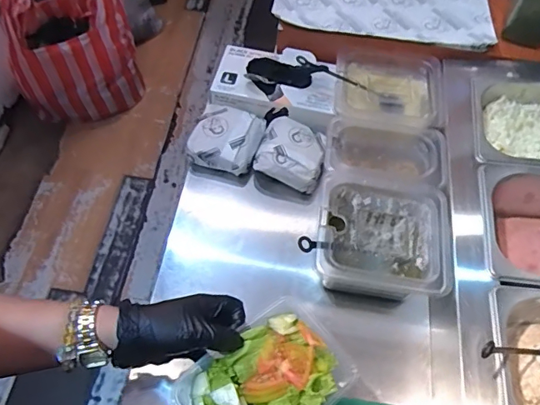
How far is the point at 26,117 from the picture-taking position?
5.785ft

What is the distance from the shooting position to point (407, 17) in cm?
80.6

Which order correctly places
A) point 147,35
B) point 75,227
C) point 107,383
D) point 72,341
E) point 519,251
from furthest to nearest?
1. point 147,35
2. point 75,227
3. point 107,383
4. point 519,251
5. point 72,341

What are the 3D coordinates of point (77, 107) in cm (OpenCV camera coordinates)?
(-70.4, -35.0, 174.5)

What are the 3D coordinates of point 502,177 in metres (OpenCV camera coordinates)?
(0.322, -0.035, 0.657)

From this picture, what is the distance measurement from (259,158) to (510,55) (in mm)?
450

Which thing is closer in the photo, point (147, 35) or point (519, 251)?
point (519, 251)

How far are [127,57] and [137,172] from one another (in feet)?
1.340

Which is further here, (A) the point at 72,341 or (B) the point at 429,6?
(B) the point at 429,6

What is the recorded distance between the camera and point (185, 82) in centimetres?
191.1

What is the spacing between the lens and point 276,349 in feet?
1.628

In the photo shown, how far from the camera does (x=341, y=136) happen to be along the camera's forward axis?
2.356ft

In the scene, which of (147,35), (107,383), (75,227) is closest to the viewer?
(107,383)

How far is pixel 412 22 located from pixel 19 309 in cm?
71.4

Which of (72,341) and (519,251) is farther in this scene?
(519,251)

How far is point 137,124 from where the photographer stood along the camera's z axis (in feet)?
5.968

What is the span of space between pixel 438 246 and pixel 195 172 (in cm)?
38.9

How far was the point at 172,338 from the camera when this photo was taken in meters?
0.457

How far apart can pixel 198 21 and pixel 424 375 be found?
1914 mm

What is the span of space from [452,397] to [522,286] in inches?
6.66

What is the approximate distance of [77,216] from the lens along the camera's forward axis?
1.630 m

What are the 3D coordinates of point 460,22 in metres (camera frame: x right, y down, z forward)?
(0.320, -0.303, 0.800)

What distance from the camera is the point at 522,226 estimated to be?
2.311 ft
